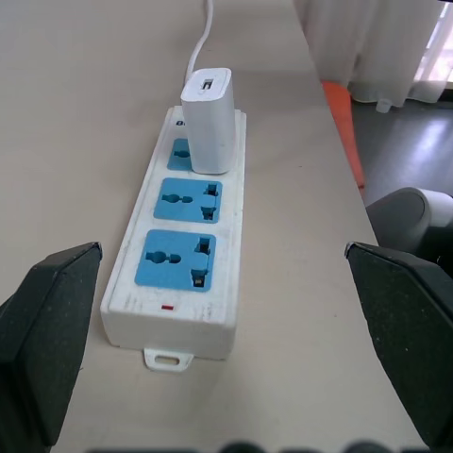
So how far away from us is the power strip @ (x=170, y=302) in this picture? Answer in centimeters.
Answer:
Around 15 cm.
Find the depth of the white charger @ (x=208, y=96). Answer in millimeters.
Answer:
Around 172 mm.
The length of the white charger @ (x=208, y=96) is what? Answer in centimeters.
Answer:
Around 5 cm.
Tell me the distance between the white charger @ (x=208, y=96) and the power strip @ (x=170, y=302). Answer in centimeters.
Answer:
Around 10 cm.
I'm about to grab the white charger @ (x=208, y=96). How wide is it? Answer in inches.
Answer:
Around 1 in.
